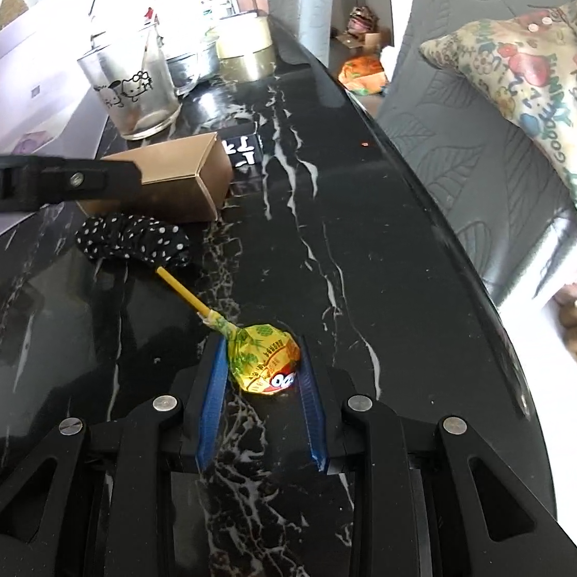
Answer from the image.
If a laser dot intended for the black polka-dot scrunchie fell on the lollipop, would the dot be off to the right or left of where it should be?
right
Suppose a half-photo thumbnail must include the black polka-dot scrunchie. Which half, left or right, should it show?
left
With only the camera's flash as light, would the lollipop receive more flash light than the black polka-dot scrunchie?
yes
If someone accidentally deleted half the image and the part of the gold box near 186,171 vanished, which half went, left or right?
left
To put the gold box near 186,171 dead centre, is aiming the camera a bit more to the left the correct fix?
yes
